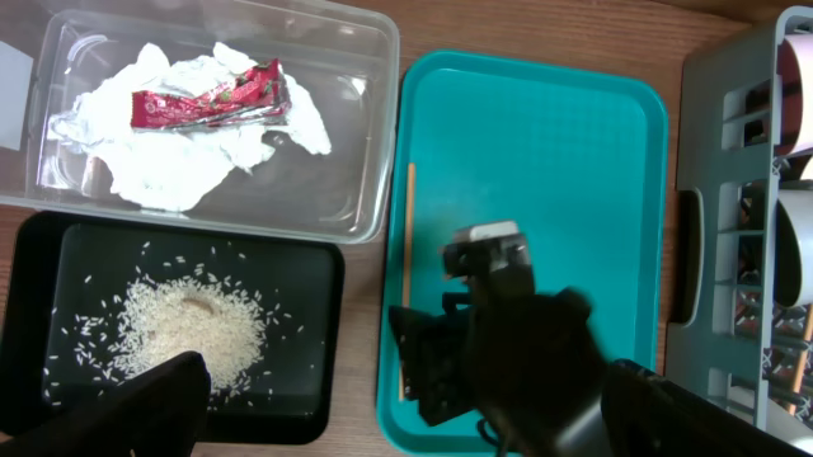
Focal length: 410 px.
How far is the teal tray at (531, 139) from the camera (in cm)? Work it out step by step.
True size: about 30.3 cm
Opposite edges: (393, 194), (662, 220)
Size in the image = sqrt((662 - 393)^2 + (220 - 194)^2) = 270 px
Distance = focal length * true size / size in the image = 410 * 30.3 / 270 = 46.0 cm
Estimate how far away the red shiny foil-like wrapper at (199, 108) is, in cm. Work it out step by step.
True size: about 13.3 cm
Opposite edges: (131, 124), (285, 89)
Size in the image = sqrt((285 - 131)^2 + (124 - 89)^2) = 158 px
Distance = focal length * true size / size in the image = 410 * 13.3 / 158 = 34.5 cm
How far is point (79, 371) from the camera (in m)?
0.373
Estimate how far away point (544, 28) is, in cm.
46.1
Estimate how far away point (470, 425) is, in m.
0.432
